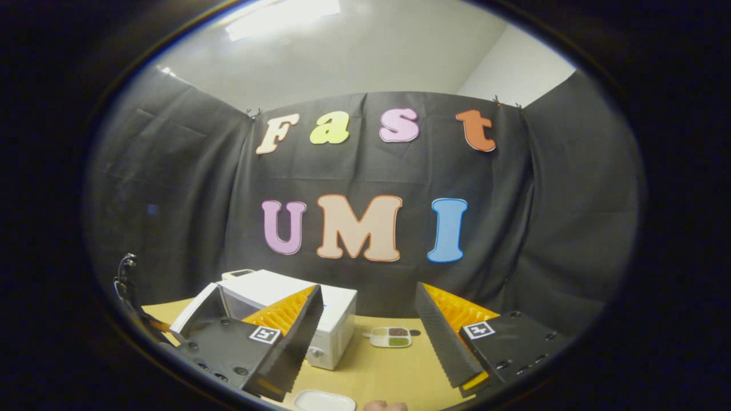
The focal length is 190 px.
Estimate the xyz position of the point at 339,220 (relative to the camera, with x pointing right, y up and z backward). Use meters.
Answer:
(-0.117, -0.050, -0.769)

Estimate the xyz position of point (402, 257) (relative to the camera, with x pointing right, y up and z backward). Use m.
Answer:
(0.145, -0.222, -0.718)

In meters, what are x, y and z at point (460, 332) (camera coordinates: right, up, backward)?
(0.047, -0.070, -0.063)

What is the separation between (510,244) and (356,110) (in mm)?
1053

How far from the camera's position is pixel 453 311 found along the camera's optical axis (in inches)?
3.48

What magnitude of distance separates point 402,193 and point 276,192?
0.60 m

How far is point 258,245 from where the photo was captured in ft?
2.70

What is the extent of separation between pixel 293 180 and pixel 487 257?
3.241 feet

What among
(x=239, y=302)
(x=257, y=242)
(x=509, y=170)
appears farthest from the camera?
(x=257, y=242)

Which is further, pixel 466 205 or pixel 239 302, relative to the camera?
pixel 466 205

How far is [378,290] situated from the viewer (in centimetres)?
71.9

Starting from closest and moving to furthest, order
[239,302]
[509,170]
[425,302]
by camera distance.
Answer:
[425,302]
[239,302]
[509,170]

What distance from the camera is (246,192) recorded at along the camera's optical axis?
0.87 metres

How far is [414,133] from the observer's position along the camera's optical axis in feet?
2.48

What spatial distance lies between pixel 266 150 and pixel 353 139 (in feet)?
1.67

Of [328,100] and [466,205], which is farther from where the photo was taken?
[328,100]

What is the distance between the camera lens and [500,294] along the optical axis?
636 millimetres

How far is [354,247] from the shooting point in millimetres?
749

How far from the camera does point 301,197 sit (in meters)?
0.81

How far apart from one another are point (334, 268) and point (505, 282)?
83.4 cm

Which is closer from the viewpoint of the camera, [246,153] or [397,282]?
[397,282]

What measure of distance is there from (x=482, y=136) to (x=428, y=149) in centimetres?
30.7

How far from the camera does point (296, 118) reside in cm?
86.8
